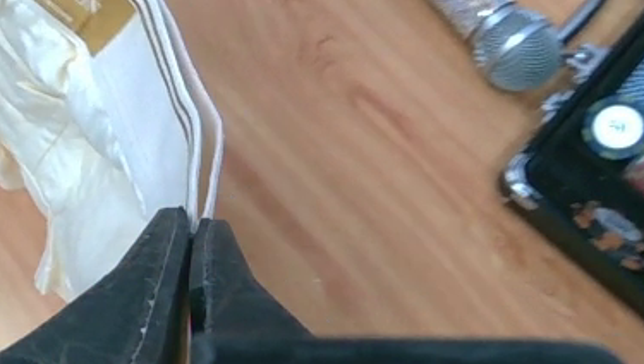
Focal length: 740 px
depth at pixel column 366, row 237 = 46 cm
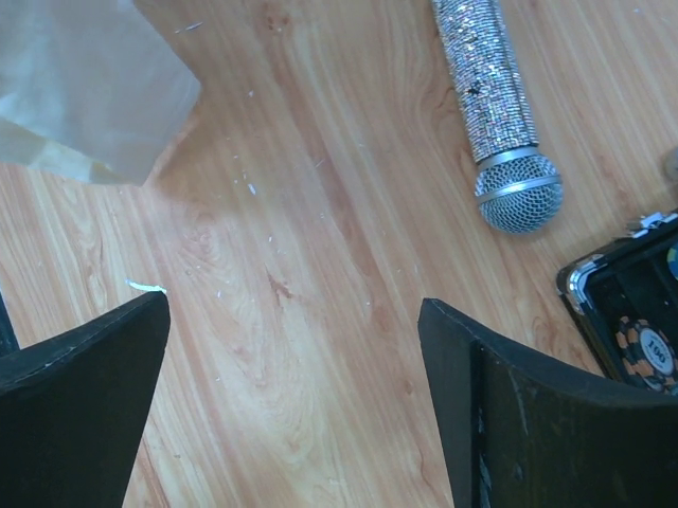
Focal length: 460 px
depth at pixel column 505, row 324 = 32 cm
